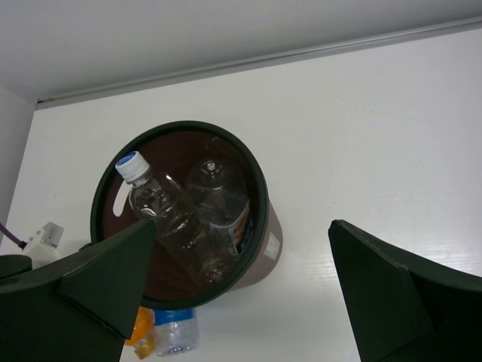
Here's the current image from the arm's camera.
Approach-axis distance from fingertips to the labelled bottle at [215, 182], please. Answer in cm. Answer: 15.7 cm forward.
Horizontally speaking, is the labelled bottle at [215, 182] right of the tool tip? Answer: nope
